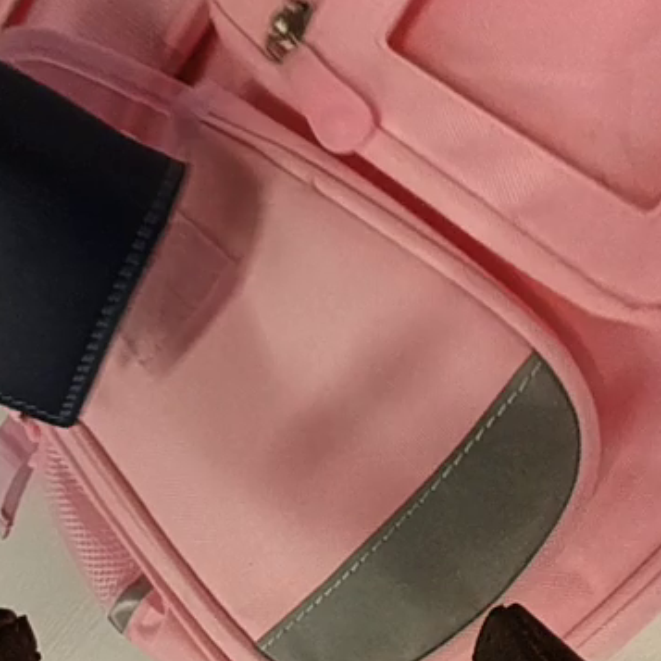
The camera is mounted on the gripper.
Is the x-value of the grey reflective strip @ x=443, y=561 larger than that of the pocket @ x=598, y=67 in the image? no
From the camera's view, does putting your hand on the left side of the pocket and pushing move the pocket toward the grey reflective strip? no
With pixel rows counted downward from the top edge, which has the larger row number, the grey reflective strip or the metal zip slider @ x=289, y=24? the grey reflective strip
